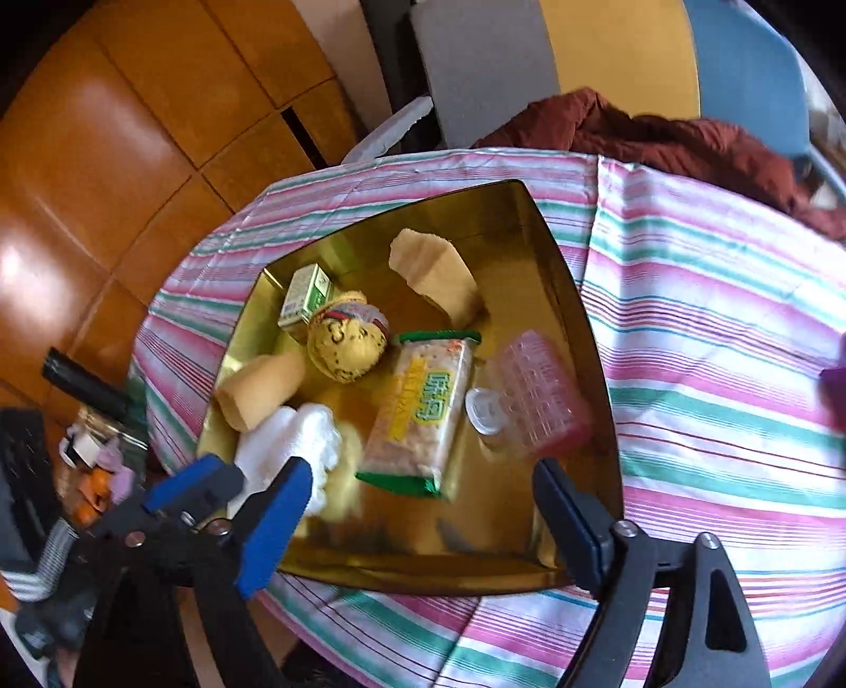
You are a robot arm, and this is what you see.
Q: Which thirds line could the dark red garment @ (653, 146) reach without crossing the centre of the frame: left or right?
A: right
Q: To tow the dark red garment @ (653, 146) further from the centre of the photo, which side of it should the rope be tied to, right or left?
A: right
